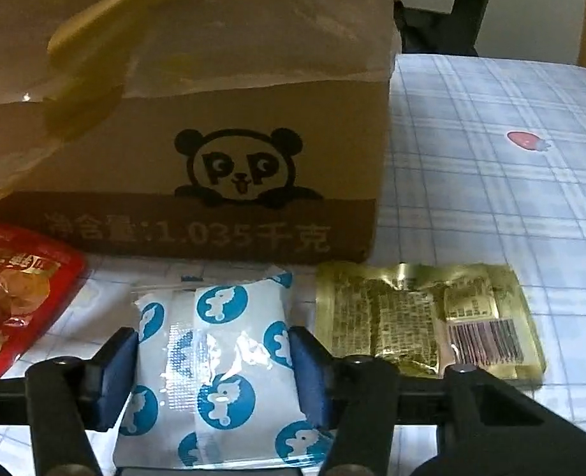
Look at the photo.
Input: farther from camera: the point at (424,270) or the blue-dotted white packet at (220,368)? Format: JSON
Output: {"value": "point at (424,270)"}
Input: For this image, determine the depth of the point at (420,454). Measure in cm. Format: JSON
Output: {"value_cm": 14.2}
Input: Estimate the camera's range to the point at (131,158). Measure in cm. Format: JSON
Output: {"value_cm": 17.8}
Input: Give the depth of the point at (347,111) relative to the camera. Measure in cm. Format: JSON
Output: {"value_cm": 16.0}
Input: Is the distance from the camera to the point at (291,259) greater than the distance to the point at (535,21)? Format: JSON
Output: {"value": false}
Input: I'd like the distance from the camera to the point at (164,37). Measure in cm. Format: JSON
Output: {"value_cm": 14.2}
